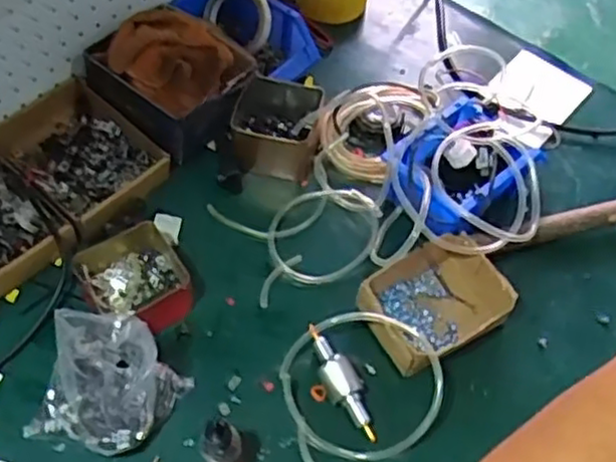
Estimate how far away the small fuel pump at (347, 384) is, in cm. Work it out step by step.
Endpoints: (309, 326), (376, 442)
Physical span ≈ 13.1 cm
Span in pixels = √((376 - 309)² + (442 - 326)²) = 134 px
Focal length ≈ 710 px
Distance = focal length · physical span / span in pixels = 710 · 13.1 / 134 = 69.4 cm
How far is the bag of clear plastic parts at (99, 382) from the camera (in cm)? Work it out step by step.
Endpoints: (55, 349), (193, 385)
Physical span ≈ 13.3 cm
Span in pixels = √((193 - 55)² + (385 - 349)²) = 143 px
Distance = focal length · physical span / span in pixels = 710 · 13.3 / 143 = 66.0 cm
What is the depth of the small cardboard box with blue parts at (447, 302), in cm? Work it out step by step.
Endpoints: (374, 337), (493, 265)
Physical span ≈ 14.5 cm
Span in pixels = √((493 - 374)² + (337 - 265)²) = 139 px
Distance = focal length · physical span / span in pixels = 710 · 14.5 / 139 = 74.1 cm
